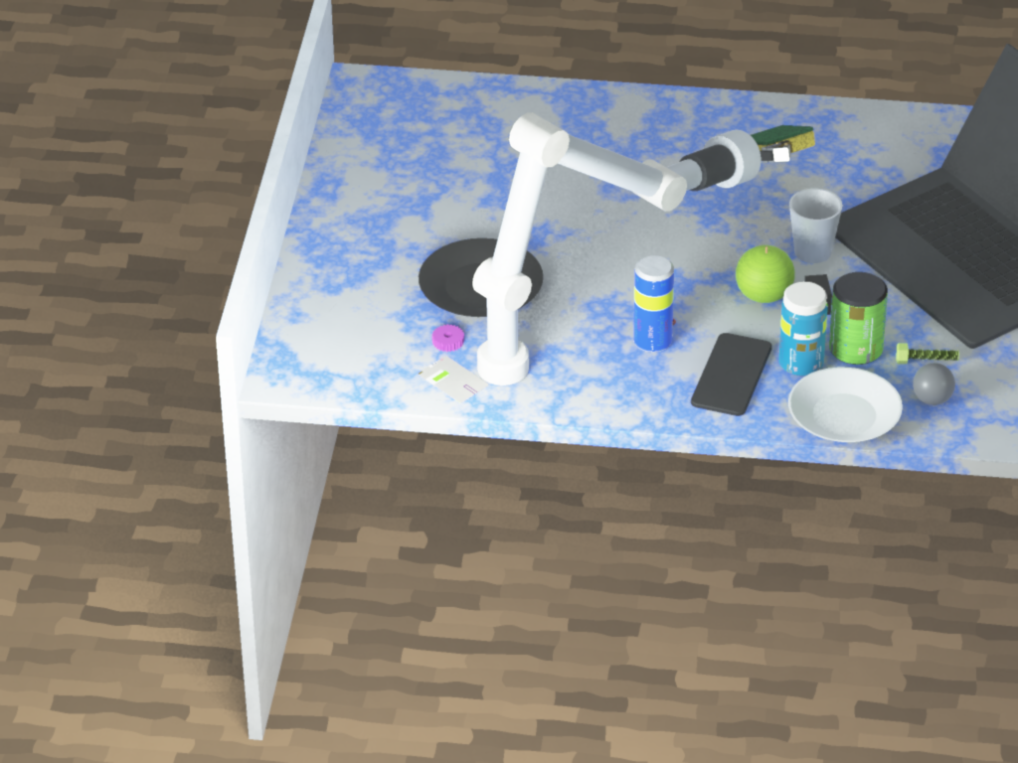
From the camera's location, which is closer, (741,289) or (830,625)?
(741,289)

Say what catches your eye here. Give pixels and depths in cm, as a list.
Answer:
- cup (814, 224): 498.1 cm
- card (453, 379): 485.7 cm

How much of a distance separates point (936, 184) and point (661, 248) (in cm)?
42.2

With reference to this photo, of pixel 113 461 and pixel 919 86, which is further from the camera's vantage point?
pixel 919 86

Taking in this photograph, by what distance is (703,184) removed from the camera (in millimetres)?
4970

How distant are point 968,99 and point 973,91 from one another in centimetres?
2.6

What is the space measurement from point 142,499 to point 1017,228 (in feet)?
4.836

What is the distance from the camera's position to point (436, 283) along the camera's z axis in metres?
4.998

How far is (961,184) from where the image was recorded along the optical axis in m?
5.155

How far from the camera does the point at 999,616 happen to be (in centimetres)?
542.7

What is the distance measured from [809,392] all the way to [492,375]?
1.406 feet

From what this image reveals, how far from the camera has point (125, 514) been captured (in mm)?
5615

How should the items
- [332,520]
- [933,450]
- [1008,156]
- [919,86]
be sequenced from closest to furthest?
[933,450] → [1008,156] → [332,520] → [919,86]

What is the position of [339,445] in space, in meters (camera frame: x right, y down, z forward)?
(-0.272, 0.103, 5.733)

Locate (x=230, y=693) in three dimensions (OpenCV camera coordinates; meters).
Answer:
(-0.415, 0.465, 5.317)

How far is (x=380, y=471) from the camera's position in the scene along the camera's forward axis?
5.686m

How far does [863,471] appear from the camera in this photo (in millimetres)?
5676

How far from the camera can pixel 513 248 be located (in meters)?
4.726
